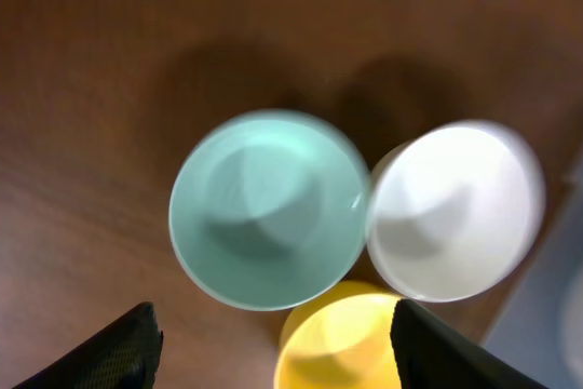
Pulling the white bowl seen at column 457, row 206 toward the side edge of the photo it's farthest from: left or right?
(A) left (B) right
(A)
To shove the white bowl seen at column 457, row 206 toward the middle of the image, which side of it do you press on, right or left?
(A) right (B) left
(A)
